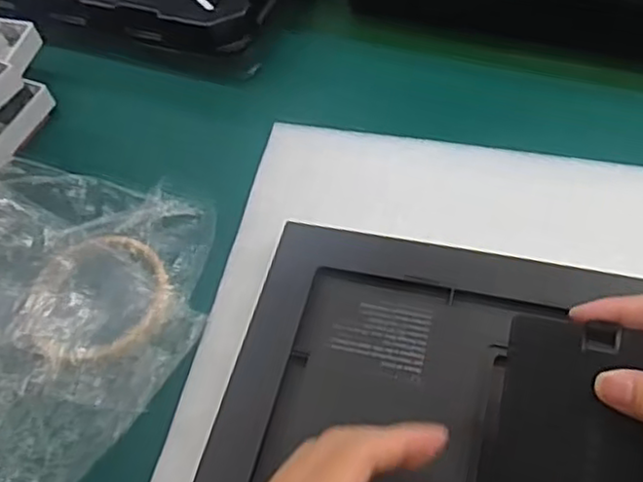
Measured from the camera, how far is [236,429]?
370 mm

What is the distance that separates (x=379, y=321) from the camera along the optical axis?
38.9 cm

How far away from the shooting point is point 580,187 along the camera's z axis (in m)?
0.448

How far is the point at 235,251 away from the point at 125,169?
0.287 m

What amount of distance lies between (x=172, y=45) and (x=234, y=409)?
0.295m

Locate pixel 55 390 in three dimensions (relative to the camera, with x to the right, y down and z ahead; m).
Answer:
(-0.151, 0.085, 0.413)

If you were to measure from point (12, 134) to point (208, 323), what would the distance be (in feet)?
0.739

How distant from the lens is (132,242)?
0.458m

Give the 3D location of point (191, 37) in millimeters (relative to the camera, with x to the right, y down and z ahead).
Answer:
(-96, -156, 520)

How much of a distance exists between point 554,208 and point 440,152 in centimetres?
9.1

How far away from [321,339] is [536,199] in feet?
0.588

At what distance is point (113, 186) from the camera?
1.591 ft

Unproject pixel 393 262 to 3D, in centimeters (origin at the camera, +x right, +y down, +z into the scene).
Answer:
(4.6, 1.2, 42.1)

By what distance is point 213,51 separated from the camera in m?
0.521

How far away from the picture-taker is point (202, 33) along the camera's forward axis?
514 mm

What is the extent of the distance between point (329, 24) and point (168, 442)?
1.230 feet

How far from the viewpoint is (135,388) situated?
16.24 inches

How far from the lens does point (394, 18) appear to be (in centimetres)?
60.2
